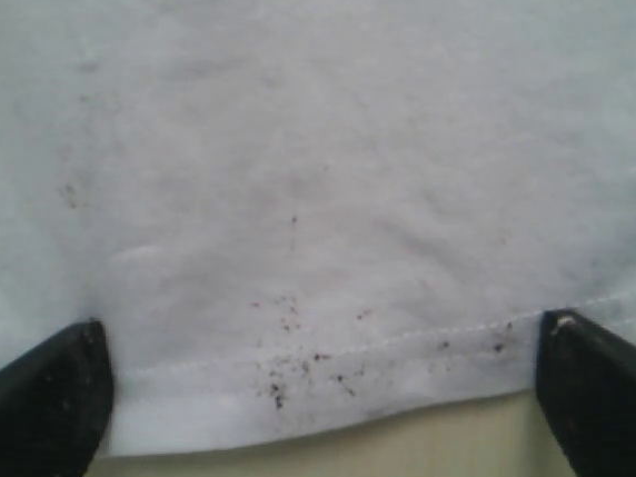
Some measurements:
Prompt: What's the depth to pixel column 46, row 28? In cm, please. Digits only.
Response: 10.1

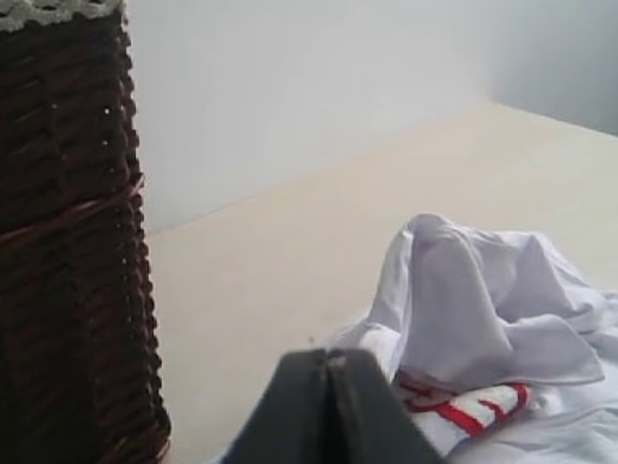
Prompt: What's the depth to pixel column 579, row 316? In cm, please. Digits only.
Response: 61.4

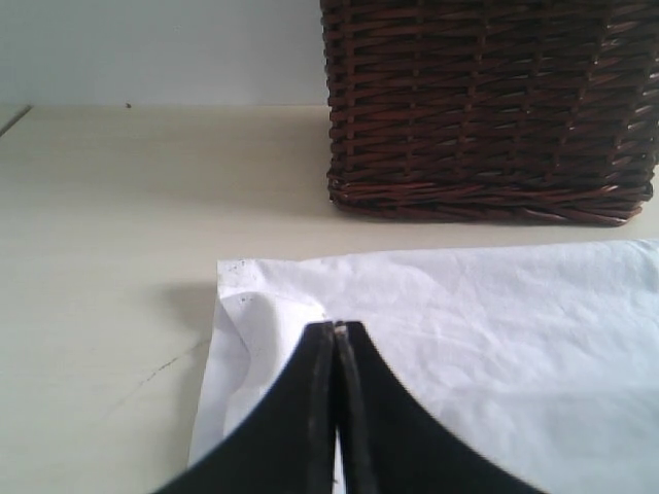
Prompt: What's the depth to pixel column 401, row 367? In cm, please. Digits only.
Response: 31.5

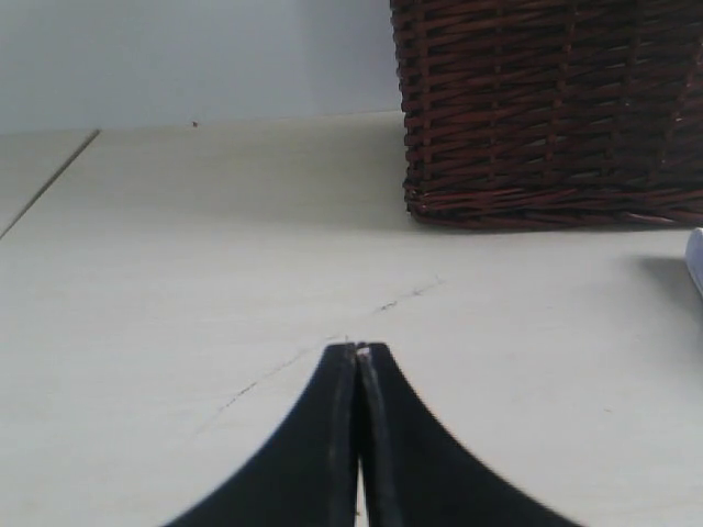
Prompt: What's the depth to pixel column 299, row 345? In cm, please. Digits only.
Response: 36.0

